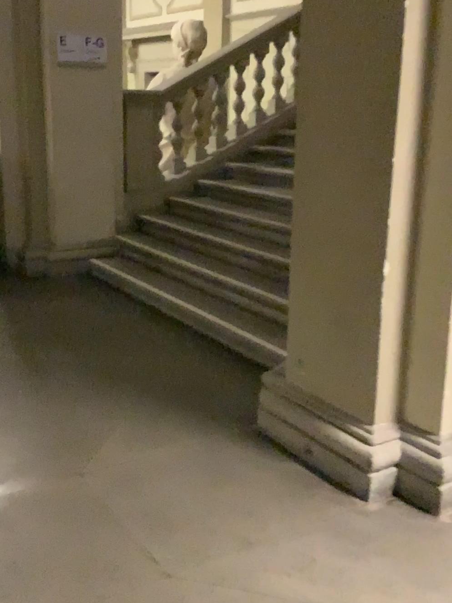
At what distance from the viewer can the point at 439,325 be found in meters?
2.75

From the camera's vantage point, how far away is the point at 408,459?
278 cm

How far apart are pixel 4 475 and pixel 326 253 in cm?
155

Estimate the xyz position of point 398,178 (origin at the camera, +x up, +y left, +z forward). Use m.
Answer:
(0.44, -0.61, 2.63)

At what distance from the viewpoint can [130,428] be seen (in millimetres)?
3329

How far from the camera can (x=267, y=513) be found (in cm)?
269

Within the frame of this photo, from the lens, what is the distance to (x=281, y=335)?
4272 millimetres

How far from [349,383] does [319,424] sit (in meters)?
0.21

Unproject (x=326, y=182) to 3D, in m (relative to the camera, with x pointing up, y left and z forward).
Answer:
(0.47, -0.40, 2.90)

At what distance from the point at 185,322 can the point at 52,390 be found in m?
1.18

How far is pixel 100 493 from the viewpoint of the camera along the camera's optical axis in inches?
109

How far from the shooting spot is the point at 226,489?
9.32 ft

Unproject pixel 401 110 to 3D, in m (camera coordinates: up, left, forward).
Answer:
(0.67, -0.61, 2.57)

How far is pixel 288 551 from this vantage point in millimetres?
2475

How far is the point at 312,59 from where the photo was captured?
9.24 feet
